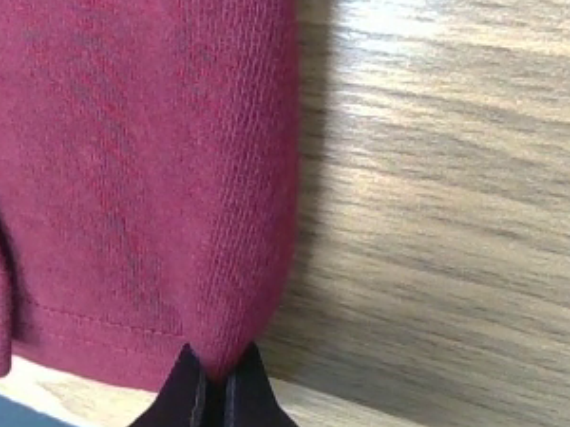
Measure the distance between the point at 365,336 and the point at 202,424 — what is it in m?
0.040

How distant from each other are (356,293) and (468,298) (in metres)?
0.019

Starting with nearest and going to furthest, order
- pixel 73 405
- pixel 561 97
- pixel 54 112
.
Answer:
pixel 561 97 → pixel 54 112 → pixel 73 405

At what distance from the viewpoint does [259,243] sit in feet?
0.392

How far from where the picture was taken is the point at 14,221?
15.1 cm

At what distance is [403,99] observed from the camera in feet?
0.330

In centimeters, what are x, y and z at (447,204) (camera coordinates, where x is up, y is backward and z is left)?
(0.1, -10.7, -2.3)

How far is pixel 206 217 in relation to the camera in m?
0.119

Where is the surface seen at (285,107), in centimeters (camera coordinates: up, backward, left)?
(1.5, -10.6, 0.0)

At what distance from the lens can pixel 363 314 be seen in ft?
0.417

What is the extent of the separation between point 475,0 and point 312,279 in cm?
5.5

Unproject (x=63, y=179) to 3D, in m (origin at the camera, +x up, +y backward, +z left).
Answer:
(0.006, -0.137, 0.041)

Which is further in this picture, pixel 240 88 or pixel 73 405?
pixel 73 405

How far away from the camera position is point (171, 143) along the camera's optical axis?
118 mm

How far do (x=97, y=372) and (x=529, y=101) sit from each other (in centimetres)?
11.8

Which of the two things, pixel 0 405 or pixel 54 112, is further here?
pixel 0 405

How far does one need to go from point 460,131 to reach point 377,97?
1.2 cm

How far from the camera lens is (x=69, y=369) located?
175 millimetres

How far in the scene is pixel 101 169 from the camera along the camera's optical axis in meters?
0.131

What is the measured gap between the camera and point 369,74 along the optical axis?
0.330 feet

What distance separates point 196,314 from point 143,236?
0.058 feet

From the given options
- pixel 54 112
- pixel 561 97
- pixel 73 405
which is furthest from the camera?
pixel 73 405
